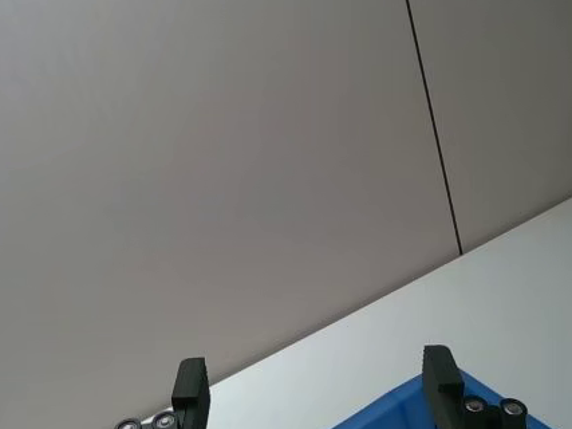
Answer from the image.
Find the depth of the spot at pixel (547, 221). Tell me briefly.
It's about 27.7 inches away.
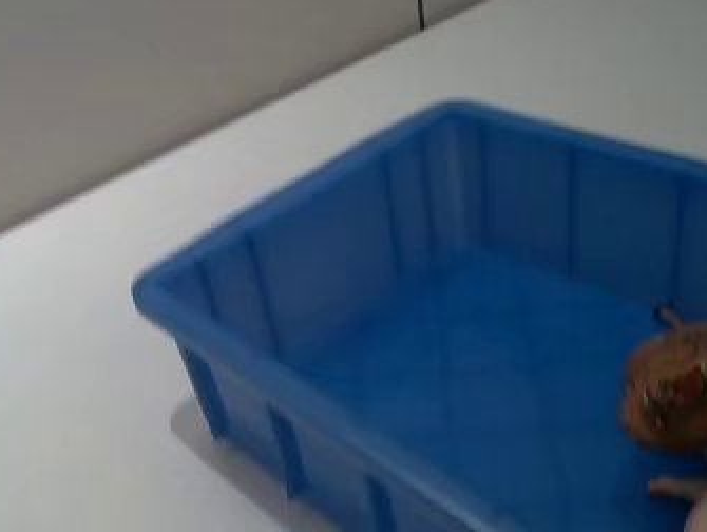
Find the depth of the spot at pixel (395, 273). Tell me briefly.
It's about 14.8 inches away.
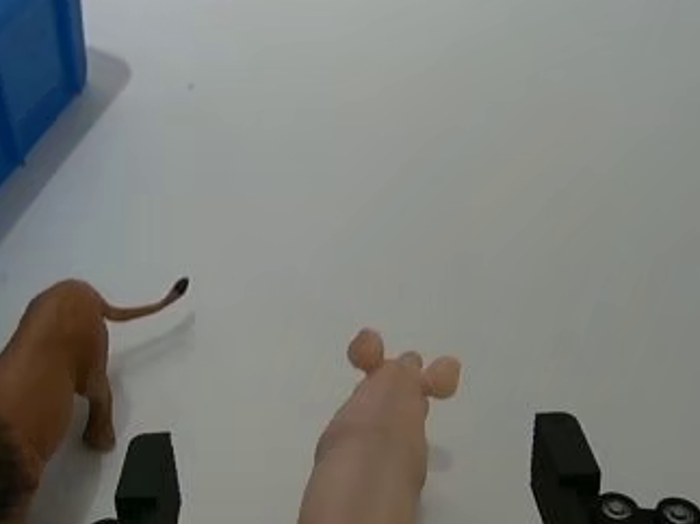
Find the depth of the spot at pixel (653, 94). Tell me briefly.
It's about 15.9 inches away.
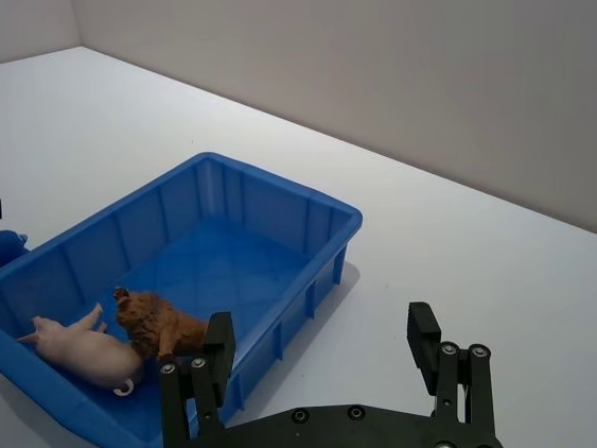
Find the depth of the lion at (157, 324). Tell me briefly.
It's about 11.0 inches away.
